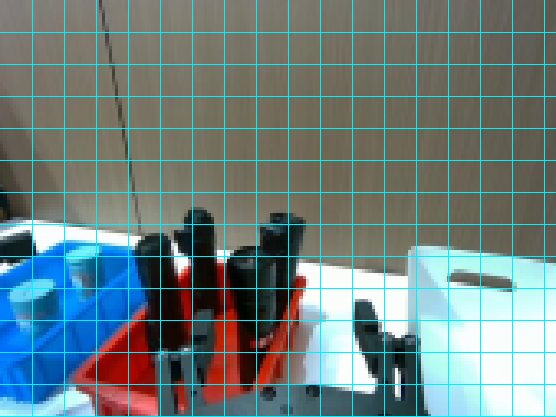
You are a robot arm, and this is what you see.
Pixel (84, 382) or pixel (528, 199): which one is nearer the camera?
pixel (84, 382)
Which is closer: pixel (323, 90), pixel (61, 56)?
pixel (323, 90)
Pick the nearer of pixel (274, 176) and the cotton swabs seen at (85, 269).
the cotton swabs seen at (85, 269)
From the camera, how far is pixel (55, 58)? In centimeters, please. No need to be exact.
67 centimetres
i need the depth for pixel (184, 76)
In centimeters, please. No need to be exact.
60 centimetres
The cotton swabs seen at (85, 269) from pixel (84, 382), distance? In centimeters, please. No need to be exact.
23 centimetres
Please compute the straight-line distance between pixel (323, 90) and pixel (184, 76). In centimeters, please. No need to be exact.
25 centimetres
